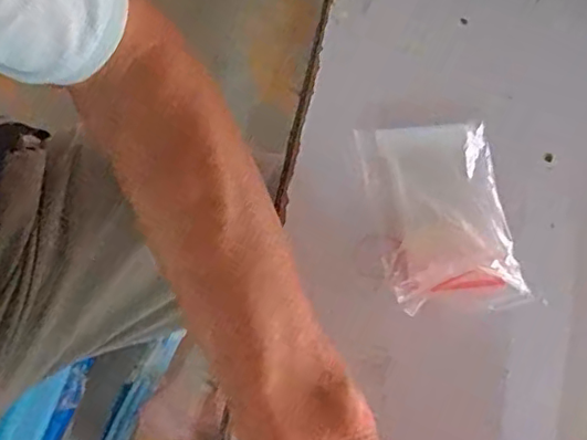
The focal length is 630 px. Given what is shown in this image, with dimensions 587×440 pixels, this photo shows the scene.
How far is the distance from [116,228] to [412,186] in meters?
0.212

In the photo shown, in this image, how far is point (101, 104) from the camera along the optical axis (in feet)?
1.119

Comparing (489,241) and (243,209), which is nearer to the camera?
(243,209)

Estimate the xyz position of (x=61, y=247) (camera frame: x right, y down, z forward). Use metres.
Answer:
(-0.167, 0.019, 0.442)

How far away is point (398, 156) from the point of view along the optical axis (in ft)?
1.165

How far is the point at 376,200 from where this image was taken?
0.359 meters

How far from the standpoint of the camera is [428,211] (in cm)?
35.3

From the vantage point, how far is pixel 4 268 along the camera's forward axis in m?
0.405

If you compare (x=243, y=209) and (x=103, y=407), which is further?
(x=103, y=407)

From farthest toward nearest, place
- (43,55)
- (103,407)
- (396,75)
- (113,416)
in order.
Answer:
(103,407)
(113,416)
(396,75)
(43,55)

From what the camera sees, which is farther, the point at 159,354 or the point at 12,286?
the point at 159,354

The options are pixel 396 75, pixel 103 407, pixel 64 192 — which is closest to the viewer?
pixel 396 75

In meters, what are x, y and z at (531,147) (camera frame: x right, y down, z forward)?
(0.205, -0.064, 0.560)

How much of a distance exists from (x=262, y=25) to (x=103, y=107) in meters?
1.023

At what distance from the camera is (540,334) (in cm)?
33.3

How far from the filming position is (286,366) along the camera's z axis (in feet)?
0.934

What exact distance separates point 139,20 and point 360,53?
0.141 m

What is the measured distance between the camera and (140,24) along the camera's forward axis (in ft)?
1.074

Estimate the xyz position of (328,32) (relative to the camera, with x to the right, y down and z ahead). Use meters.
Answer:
(0.022, -0.119, 0.394)

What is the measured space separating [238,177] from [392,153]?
0.305 ft

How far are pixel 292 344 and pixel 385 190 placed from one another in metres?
0.113

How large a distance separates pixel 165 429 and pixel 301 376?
1.920 feet

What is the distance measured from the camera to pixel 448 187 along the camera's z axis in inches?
13.89
